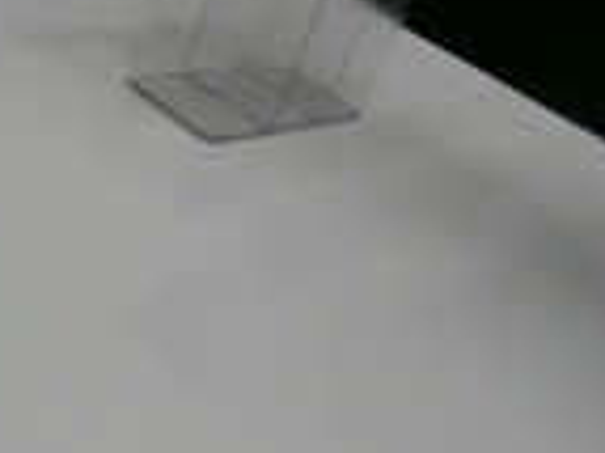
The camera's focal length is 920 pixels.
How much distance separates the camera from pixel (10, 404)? About 0.229 m.
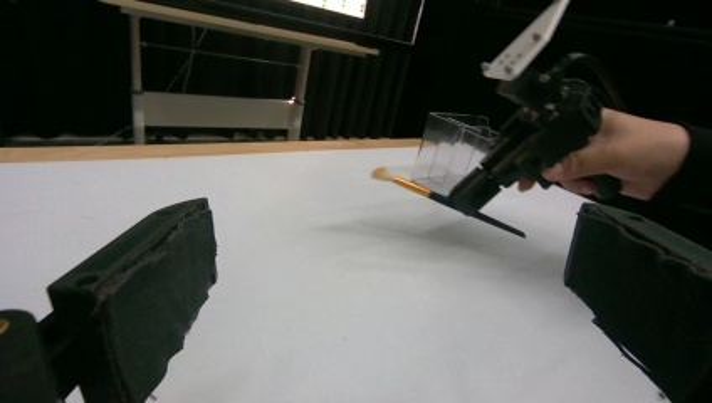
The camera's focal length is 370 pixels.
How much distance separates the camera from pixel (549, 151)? About 0.290 m.
